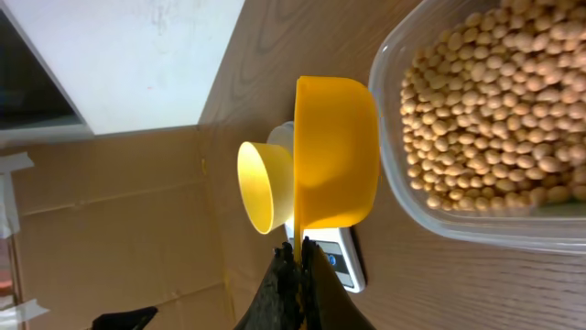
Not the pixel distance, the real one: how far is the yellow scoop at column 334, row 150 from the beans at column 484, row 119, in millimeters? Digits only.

96

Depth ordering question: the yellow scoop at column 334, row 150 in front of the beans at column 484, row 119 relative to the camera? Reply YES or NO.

YES

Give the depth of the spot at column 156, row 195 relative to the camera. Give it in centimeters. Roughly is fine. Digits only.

106

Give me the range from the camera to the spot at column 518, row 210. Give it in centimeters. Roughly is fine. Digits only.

13

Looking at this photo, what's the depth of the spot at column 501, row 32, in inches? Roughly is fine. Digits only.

5

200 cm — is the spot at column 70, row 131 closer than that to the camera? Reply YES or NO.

YES

